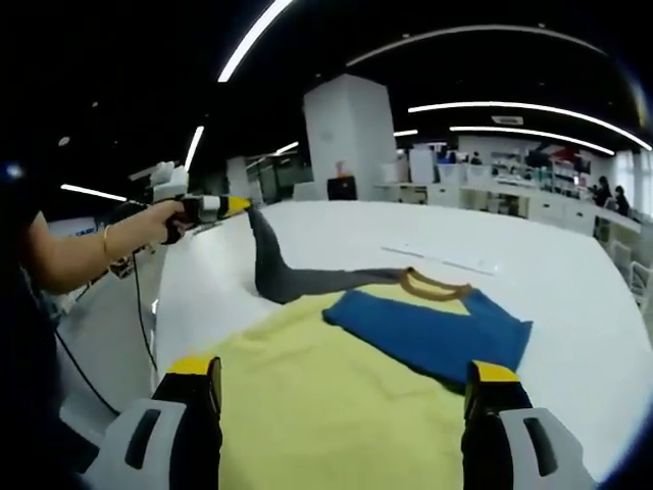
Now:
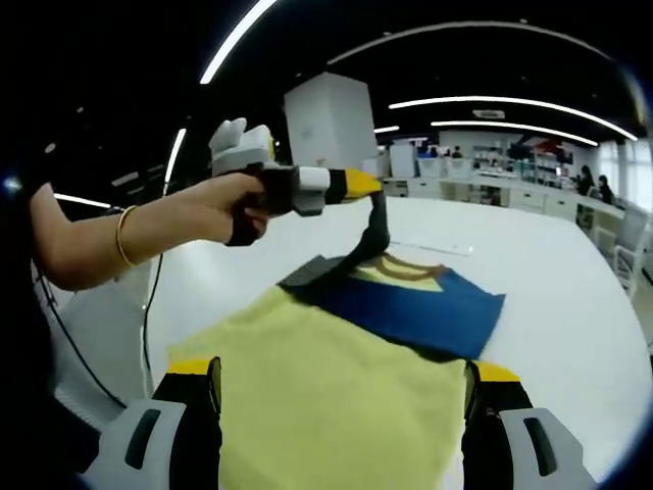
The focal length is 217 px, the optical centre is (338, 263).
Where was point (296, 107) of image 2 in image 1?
[315, 109]
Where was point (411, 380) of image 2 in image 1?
[435, 414]
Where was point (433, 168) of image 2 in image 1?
[452, 175]
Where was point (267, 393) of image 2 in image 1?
[283, 421]
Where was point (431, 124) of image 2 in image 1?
[450, 128]
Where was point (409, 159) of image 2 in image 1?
[429, 164]
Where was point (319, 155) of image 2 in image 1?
[339, 158]
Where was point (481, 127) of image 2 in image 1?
[499, 133]
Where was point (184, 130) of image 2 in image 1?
[202, 127]
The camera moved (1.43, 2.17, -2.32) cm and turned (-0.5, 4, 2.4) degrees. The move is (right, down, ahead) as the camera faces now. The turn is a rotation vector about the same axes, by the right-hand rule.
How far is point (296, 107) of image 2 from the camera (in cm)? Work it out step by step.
In image 1: (315, 109)
Lens distortion: too large to triangulate
Depth ≈ 278.9 cm
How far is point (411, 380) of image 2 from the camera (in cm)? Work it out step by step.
In image 1: (435, 414)
Lens distortion: too large to triangulate
Depth ≈ 18.1 cm
